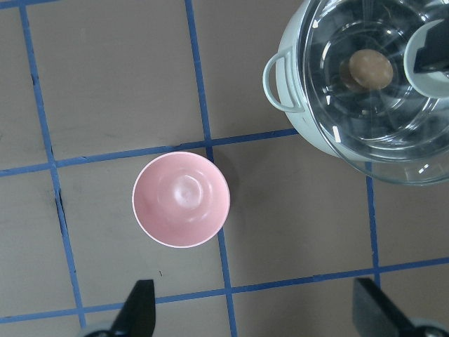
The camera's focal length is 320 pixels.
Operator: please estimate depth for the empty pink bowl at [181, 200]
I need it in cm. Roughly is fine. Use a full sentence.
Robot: The distance from the camera to the empty pink bowl at [181, 200] is 50 cm.
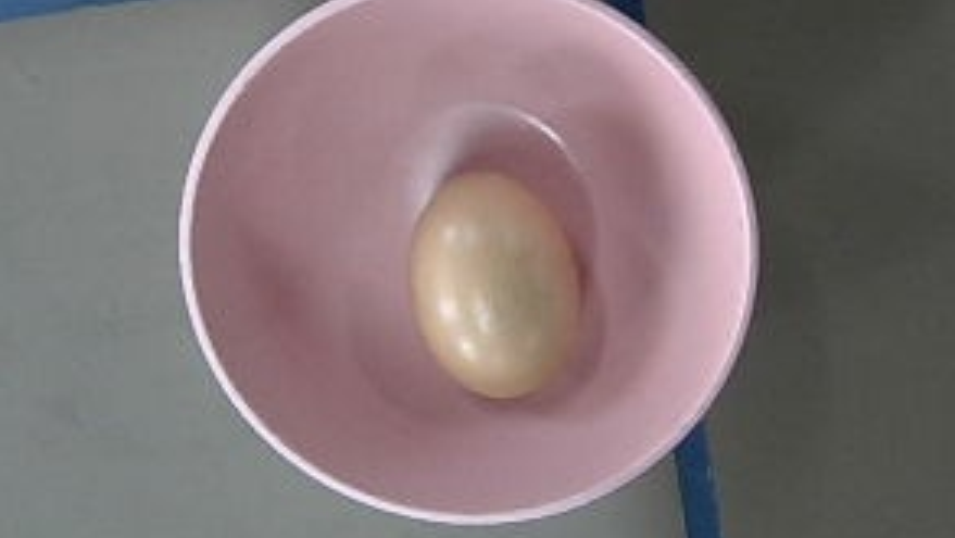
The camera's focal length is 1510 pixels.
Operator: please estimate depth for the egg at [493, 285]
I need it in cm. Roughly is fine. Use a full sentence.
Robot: The distance from the camera to the egg at [493, 285] is 37 cm.
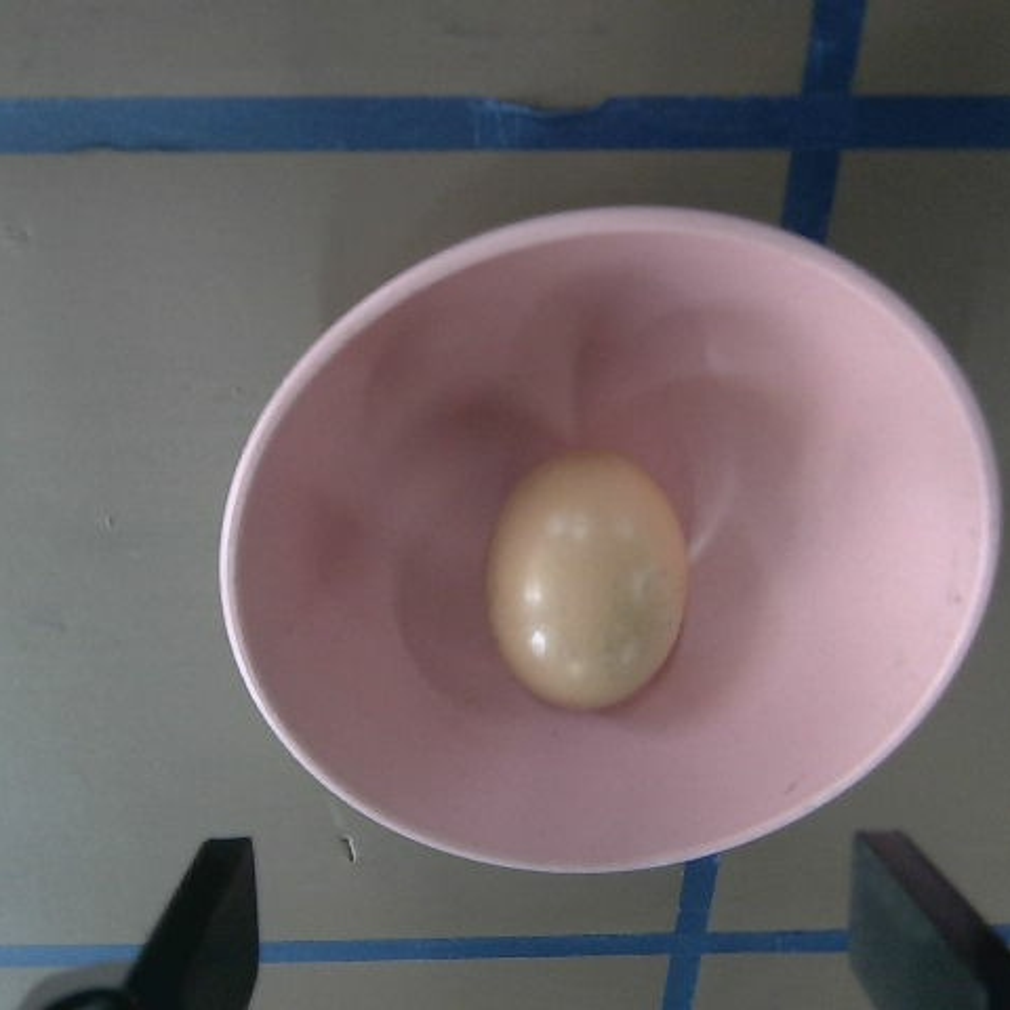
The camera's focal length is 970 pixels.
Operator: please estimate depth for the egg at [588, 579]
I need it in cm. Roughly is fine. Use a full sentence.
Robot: The distance from the camera to the egg at [588, 579] is 19 cm.
